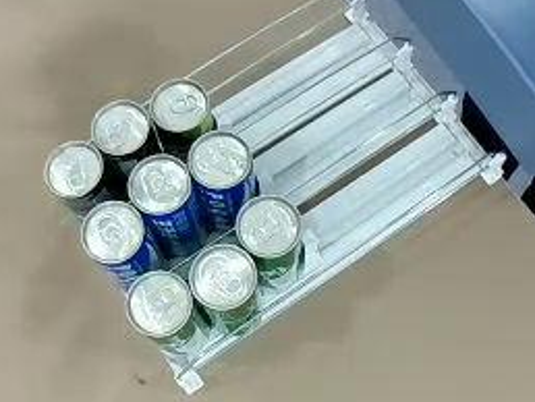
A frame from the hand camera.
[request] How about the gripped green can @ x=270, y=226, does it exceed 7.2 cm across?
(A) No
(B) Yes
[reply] A
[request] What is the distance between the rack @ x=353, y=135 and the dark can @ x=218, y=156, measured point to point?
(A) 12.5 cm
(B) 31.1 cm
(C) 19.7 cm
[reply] C
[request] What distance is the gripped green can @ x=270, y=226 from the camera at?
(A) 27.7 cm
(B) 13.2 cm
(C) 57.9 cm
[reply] C
